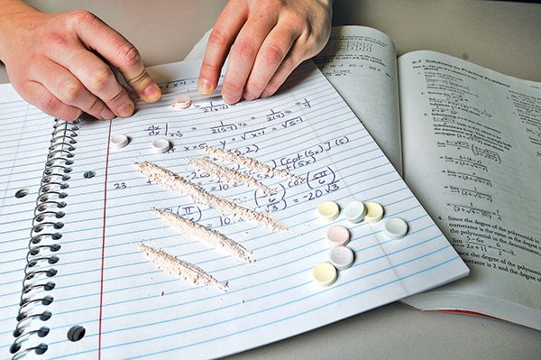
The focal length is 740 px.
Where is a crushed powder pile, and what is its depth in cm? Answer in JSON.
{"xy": [206, 195], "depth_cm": 40.8}
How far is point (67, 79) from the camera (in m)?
0.44
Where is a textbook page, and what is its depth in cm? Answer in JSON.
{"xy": [366, 82], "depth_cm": 47.8}
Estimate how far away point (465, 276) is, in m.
0.37
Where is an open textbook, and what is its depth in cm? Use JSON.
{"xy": [456, 161], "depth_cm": 43.1}
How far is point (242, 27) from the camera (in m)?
0.47
